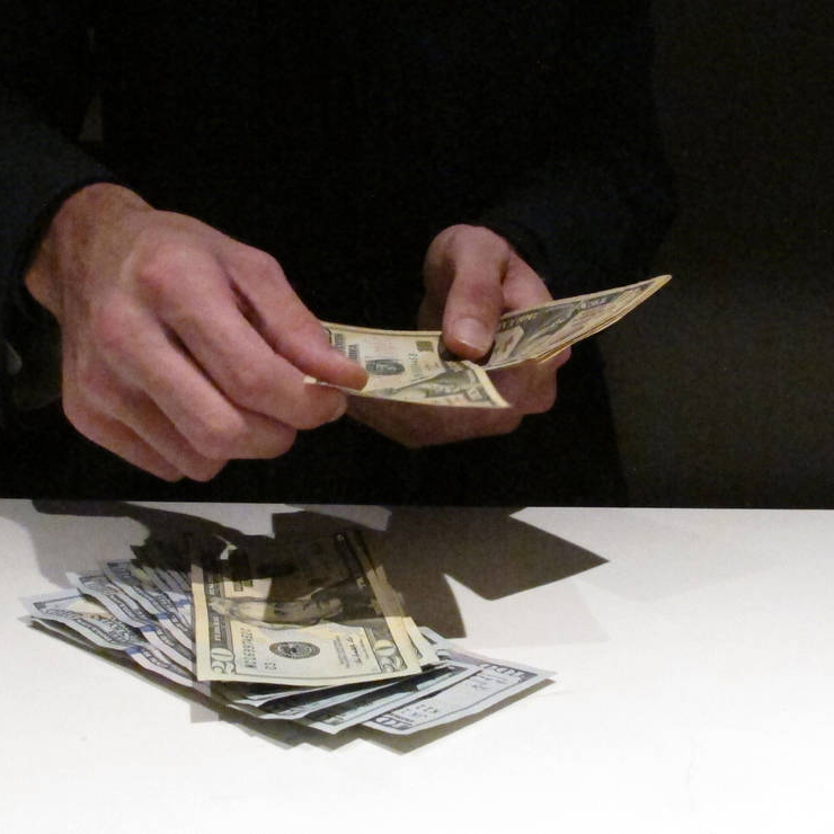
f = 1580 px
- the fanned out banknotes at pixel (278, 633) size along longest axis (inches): 9.1
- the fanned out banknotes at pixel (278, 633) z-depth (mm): 694
